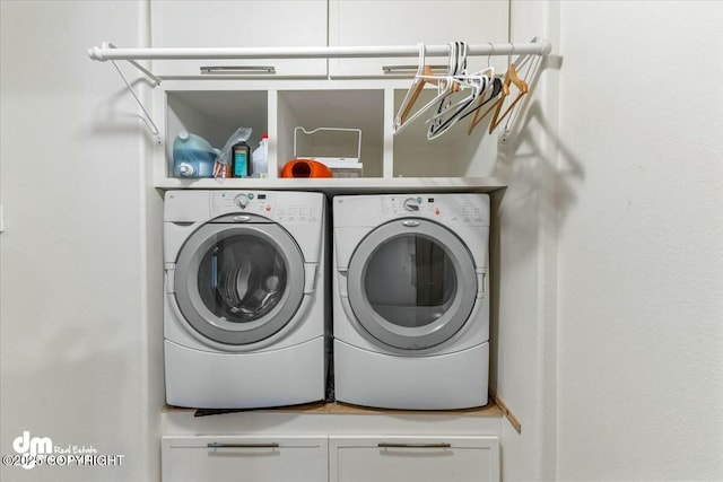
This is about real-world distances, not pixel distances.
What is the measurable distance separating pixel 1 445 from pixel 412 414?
1.53 m

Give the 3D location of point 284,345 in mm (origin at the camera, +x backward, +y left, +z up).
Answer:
(-1220, 302, -410)

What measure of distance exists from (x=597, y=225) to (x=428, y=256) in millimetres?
608

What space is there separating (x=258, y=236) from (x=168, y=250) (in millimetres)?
343

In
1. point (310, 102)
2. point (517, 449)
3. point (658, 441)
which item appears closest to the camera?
point (658, 441)

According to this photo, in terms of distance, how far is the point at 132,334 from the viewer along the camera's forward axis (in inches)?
45.0

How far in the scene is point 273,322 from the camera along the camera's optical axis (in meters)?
1.21

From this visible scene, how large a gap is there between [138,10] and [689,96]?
1.60 meters

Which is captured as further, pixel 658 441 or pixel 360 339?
pixel 360 339

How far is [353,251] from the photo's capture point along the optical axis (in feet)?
4.05

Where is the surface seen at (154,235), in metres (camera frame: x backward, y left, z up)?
(-1.19, 0.79, 0.02)

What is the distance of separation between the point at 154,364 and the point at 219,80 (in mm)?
1117

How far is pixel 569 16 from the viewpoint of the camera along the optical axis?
877mm

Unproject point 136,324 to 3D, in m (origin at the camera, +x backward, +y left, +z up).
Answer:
(-1.14, 0.82, -0.31)

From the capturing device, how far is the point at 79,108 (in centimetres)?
113

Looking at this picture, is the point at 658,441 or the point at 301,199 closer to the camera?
the point at 658,441

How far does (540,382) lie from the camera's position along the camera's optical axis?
97 cm

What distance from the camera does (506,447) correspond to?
3.86ft

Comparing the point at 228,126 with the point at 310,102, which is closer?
the point at 310,102

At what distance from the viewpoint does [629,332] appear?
687mm

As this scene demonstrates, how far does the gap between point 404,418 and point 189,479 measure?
855mm

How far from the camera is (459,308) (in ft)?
3.99

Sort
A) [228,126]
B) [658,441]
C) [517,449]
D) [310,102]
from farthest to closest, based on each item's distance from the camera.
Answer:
[228,126] → [310,102] → [517,449] → [658,441]
